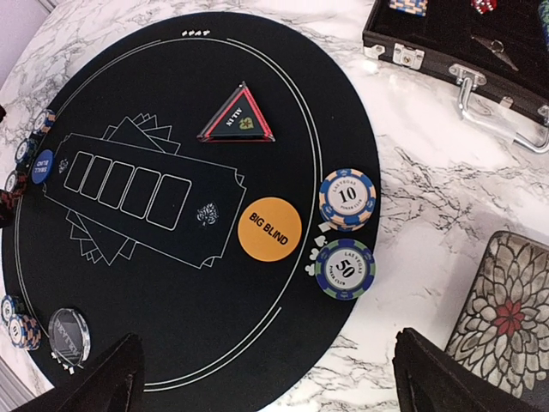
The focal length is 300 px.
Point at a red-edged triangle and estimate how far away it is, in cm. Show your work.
Position in the image: (238, 122)
Opposite edges: (202, 141), (260, 110)
Span in pixels = √((260 - 202)² + (141 - 110)²) = 66 px
Physical span ≈ 5.8 cm
Depth = focal length × physical span / span in pixels = 300 × 5.8 / 66 = 26.4 cm
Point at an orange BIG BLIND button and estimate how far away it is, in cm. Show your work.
Position in the image: (269, 225)
Opposite edges: (269, 197), (269, 261)
Span in pixels = 261 - 197 = 64 px
Physical span ≈ 4.8 cm
Depth = focal length × physical span / span in pixels = 300 × 4.8 / 64 = 22.5 cm
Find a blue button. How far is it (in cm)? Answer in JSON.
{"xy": [43, 166], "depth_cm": 31.0}
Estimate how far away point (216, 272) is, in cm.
22.4
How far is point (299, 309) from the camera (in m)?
0.202
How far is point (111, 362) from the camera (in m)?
0.071
